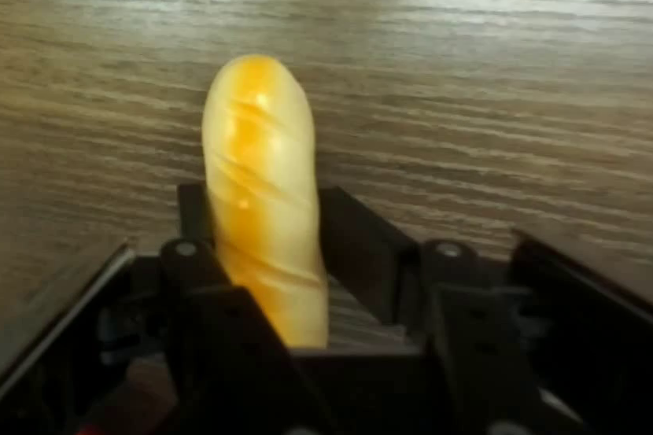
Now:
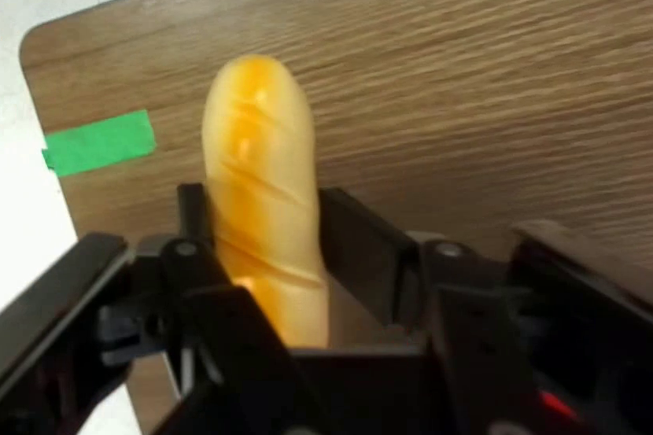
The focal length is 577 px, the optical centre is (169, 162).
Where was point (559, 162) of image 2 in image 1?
[153, 201]
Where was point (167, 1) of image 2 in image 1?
out of view
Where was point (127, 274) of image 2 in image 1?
on the gripper
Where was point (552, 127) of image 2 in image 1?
[157, 151]
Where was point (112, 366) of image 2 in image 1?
on the gripper
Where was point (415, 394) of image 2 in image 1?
on the gripper
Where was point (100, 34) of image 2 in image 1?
out of view
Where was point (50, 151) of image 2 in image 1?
out of view
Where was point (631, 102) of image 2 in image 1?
hidden
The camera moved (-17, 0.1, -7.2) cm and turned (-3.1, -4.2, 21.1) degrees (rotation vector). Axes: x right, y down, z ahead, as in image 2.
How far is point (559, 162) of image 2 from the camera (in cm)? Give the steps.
Same point in image 1: (153, 201)
Lens distortion: small
Without the rotation = (153, 201) rotated by (3.1, 4.2, -21.1) degrees = (204, 166)
Disparity in x = 204 - 559 = -355 px
Pixels from centre = 204 - 169 = 35 px
Depth = (focal length × move right - pixels from centre × move ahead) / disparity = (577 × (-17) - 35 × (-7.2)) / (-355) = (-9809 - (-252)) / (-355) = -9557 / (-355) = 26.9 cm
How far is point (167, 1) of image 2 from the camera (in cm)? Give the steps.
Same point in image 1: out of view, so can't triangulate
Estimated depth ≈ 28.8 cm
